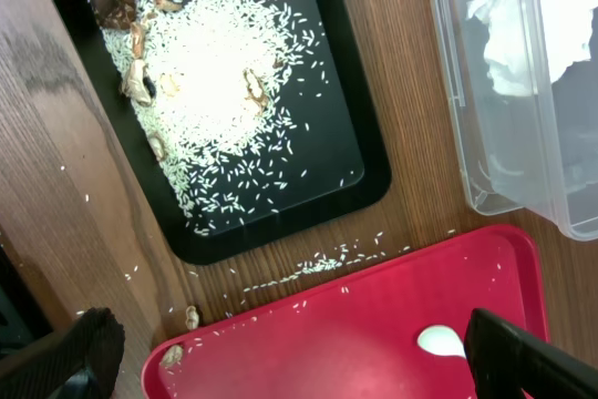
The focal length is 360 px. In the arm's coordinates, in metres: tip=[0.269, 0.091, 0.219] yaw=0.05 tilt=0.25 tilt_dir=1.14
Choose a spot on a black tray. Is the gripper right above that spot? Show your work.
Black tray: pixel (339, 150)
Spot straight below the gripper: (262, 177)
Offset right in the picture ≈ 0.067 m
Offset up in the picture ≈ 0.025 m
Picture right, in the arm's axes = (cos(yaw), sin(yaw)) = (cos(0.05), sin(0.05)) = (0.999, 0.050)
Picture up, in the arm's axes = (-sin(yaw), cos(yaw)) = (-0.050, 0.999)
Move = offset right * picture right + offset up * picture up = 0.067 * (0.999, 0.050) + 0.025 * (-0.050, 0.999) = (0.066, 0.028) m
New position = tip + move = (0.269, 0.091) + (0.066, 0.028) = (0.335, 0.119) m
Distance to move = sqrt(0.066^2 + 0.028^2) = 0.072 m
Lined up (within 0.02 m)? 0.072 >= 0.02, so no
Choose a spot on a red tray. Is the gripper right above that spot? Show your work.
Red tray: pixel (323, 344)
Spot straight below the gripper: (262, 177)
Offset right in the picture ≈ 0.060 m
Offset up in the picture ≈ -0.174 m
Picture right, in the arm's axes = (cos(yaw), sin(yaw)) = (cos(0.05), sin(0.05)) = (0.999, 0.050)
Picture up, in the arm's axes = (-sin(yaw), cos(yaw)) = (-0.050, 0.999)
Move = offset right * picture right + offset up * picture up = 0.060 * (0.999, 0.050) + (-0.174) * (-0.050, 0.999) = (0.069, -0.171) m
New position = tip + move = (0.269, 0.091) + (0.069, -0.171) = (0.338, -0.080) m
Distance to move = sqrt(0.069^2 + (-0.171)^2) = 0.184 m
Lined up (within 0.02 m)? 0.184 >= 0.02, so no
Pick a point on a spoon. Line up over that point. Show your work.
Spoon: pixel (440, 341)
Spot straight below the gripper: (262, 177)
Offset right in the picture ≈ 0.186 m
Offset up in the picture ≈ -0.180 m
Picture right, in the arm's axes = (cos(yaw), sin(yaw)) = (cos(0.05), sin(0.05)) = (0.999, 0.050)
Picture up, in the arm's axes = (-sin(yaw), cos(yaw)) = (-0.050, 0.999)
Move = offset right * picture right + offset up * picture up = 0.186 * (0.999, 0.050) + (-0.180) * (-0.050, 0.999) = (0.195, -0.171) m
New position = tip + move = (0.269, 0.091) + (0.195, -0.171) = (0.464, -0.080) m
Distance to move = sqrt(0.195^2 + (-0.171)^2) = 0.259 m
Already lined up (within 0.02 m)? 0.259 >= 0.02, so no
